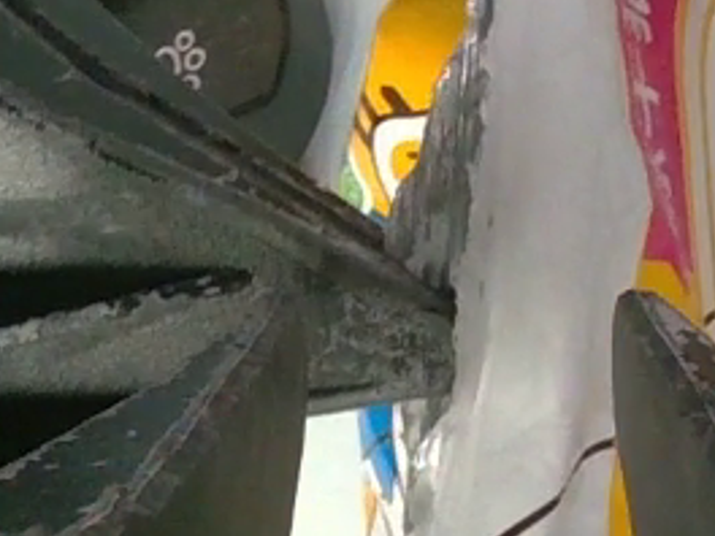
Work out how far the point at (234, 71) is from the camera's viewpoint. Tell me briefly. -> Close to 0.455 m.
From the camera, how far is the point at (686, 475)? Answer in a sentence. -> The point at (686, 475) sits about 0.100 m away.
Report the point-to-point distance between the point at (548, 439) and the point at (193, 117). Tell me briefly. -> About 0.069 m, straight-line.
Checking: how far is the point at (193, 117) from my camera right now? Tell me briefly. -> Depth: 0.162 m.
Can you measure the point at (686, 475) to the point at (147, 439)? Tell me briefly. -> Approximately 0.046 m.
